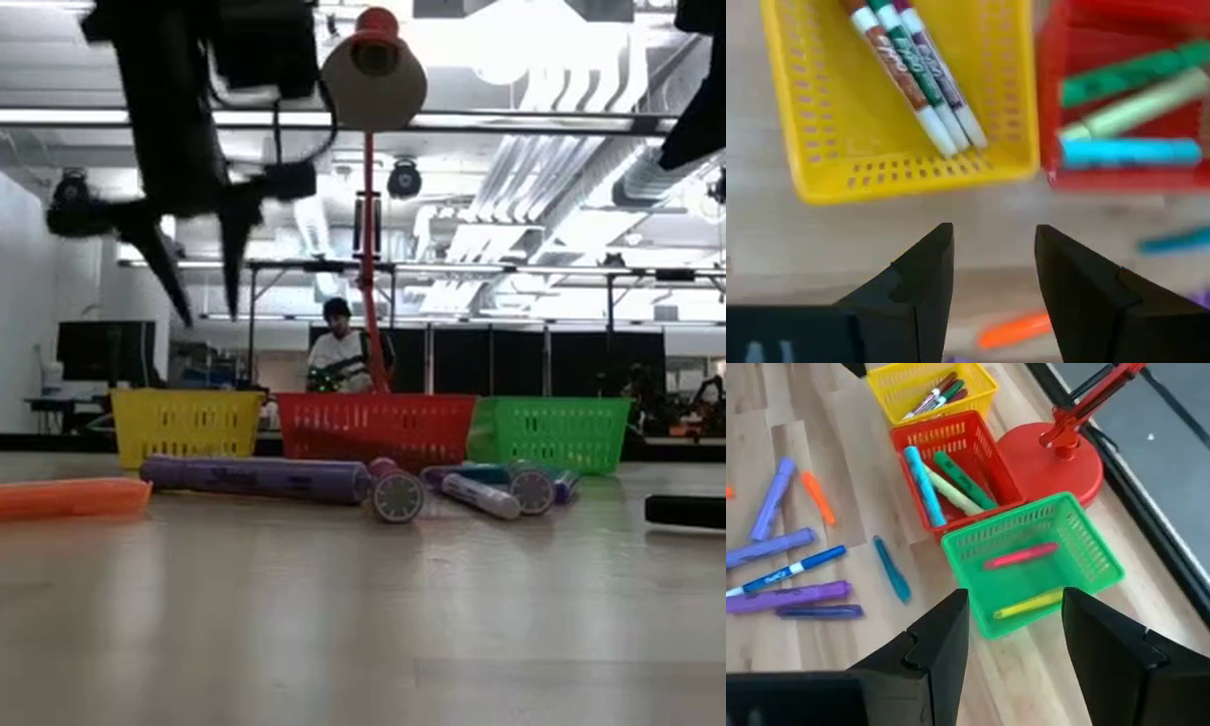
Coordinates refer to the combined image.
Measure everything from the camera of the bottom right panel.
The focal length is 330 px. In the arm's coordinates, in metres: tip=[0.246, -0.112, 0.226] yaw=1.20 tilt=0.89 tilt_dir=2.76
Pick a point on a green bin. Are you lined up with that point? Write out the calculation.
Green bin: at (1032, 559)
Spot straight below the gripper: (994, 687)
Gap right in the image ≈ 0.046 m
Gap up in the image ≈ 0.137 m
Image right, in the arm's axes = (cos(yaw), sin(yaw)) = (cos(1.20), sin(1.20)) = (0.362, 0.932)
Image up, in the arm's axes = (-sin(yaw), cos(yaw)) = (-0.932, 0.362)
Move = gap right × image right + gap up × image up = 0.046 × (0.362, 0.932) + 0.137 × (-0.932, 0.362) = (-0.111, 0.092) m
Goal = tip + move = (0.246, -0.112) + (-0.111, 0.092) = (0.135, -0.020) m
Length of the move = √((-0.111)² + 0.092²) = 0.144 m
Lined up (within 0.02 m)? 0.144 ≥ 0.02, so no
